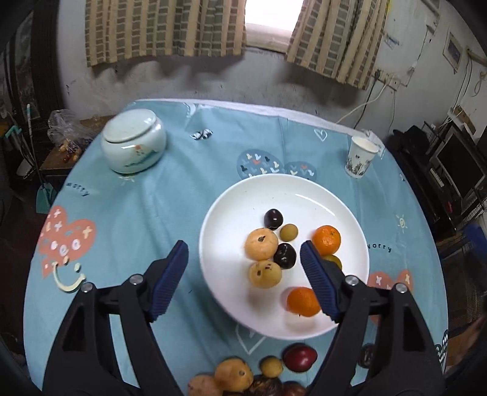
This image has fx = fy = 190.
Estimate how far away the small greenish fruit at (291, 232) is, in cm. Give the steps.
Real span ~ 2.7 cm
Edges: (279, 232), (298, 232)
Apparent span = 298 - 279 = 19 px
Distance = focal length * real span / apparent span = 190 * 2.7 / 19 = 27.0 cm
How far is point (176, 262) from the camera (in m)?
0.09
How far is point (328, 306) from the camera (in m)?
0.07
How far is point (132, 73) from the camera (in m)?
0.74
